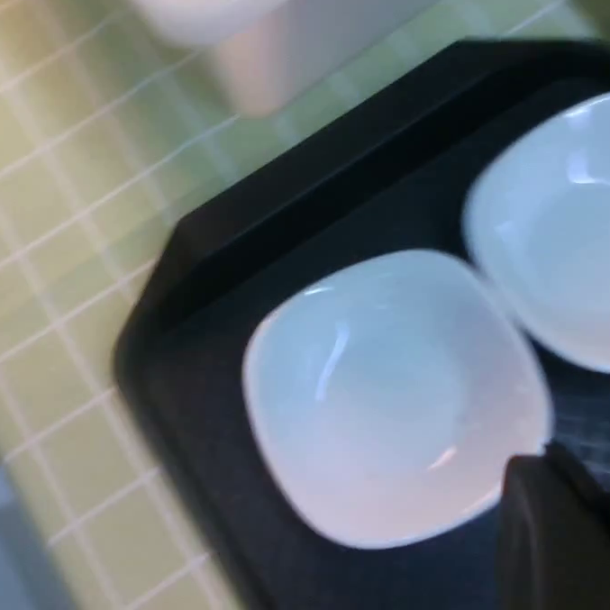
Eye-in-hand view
[request] To get to the black tray at <357, 198>, does the bowl at <396, 390> need to travel up or down in the frame?
[reply] up
[request] Would the gripper, opening to 5 centimetres, be wide enough for the bowl at <396, 390>? (Y/N)
[reply] N
